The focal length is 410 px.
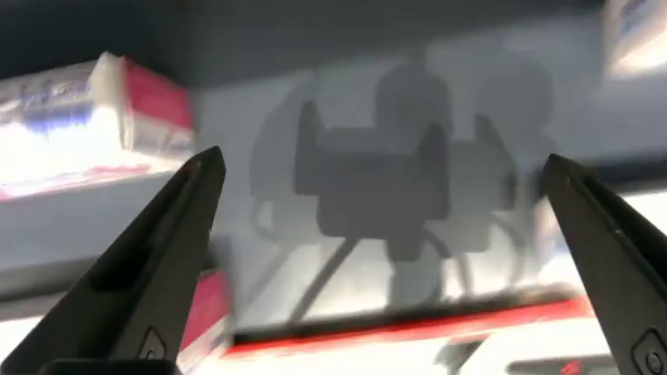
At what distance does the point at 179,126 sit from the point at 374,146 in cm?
10.4

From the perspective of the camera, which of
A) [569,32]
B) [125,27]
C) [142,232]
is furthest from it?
[125,27]

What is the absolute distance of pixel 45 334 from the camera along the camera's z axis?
7.2 centimetres

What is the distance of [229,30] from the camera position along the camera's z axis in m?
0.235

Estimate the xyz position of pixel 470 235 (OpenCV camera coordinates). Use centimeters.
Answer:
(6.9, 2.5, 20.6)

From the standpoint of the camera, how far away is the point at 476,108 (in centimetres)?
20.9

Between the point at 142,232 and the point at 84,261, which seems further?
the point at 84,261

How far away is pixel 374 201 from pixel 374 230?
15mm

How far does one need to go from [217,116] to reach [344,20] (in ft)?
0.288

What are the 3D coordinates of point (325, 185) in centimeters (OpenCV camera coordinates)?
(-0.4, -0.1, 22.1)

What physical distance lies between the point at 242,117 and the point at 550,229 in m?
0.172

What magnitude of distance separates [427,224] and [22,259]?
237 mm

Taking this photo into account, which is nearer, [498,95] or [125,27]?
[498,95]

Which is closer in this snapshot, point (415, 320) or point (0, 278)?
point (415, 320)

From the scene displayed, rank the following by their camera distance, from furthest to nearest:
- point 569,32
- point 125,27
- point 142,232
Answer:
1. point 125,27
2. point 569,32
3. point 142,232

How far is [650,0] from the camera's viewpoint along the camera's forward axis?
6.35 inches

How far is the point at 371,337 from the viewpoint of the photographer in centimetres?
21.2

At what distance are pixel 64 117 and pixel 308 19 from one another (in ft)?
0.418

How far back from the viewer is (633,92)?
0.196 m

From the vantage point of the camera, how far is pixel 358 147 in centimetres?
21.9

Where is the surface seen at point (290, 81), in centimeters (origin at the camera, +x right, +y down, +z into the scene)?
(-2.4, -5.8, 22.7)

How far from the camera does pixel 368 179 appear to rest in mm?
217

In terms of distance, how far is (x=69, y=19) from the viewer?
0.829 feet
